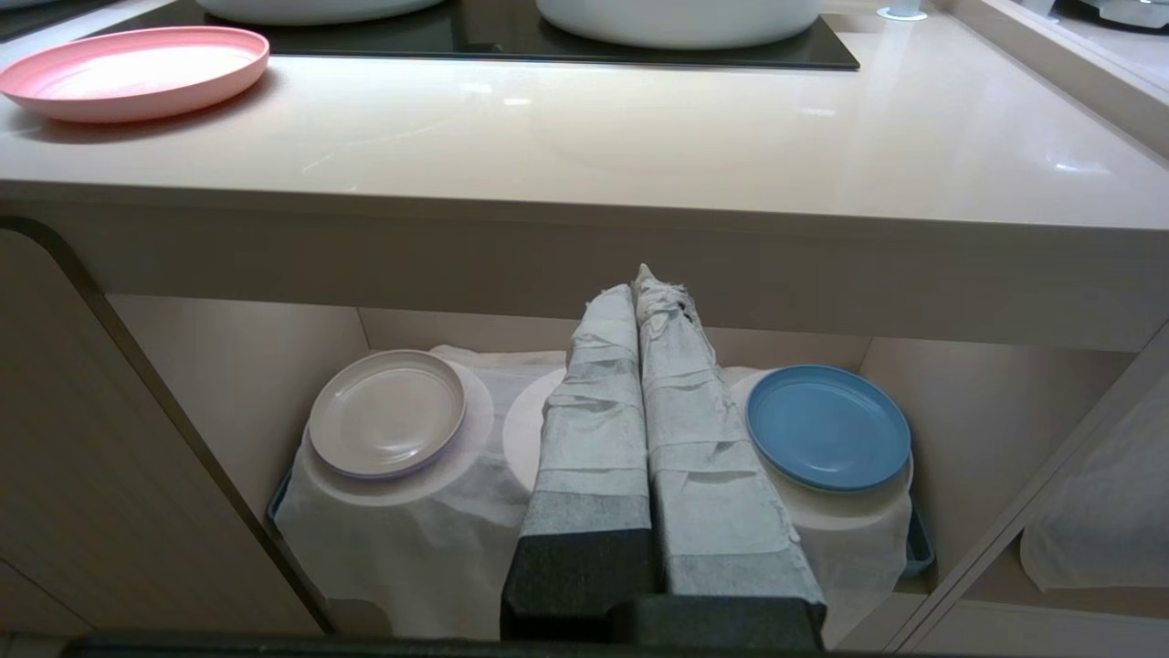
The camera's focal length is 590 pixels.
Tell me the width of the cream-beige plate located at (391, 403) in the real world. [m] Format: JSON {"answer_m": 0.19}
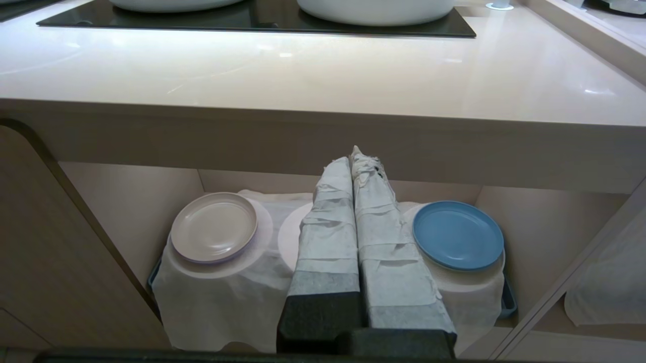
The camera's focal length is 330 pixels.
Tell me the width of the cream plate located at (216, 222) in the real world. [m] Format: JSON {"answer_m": 0.19}
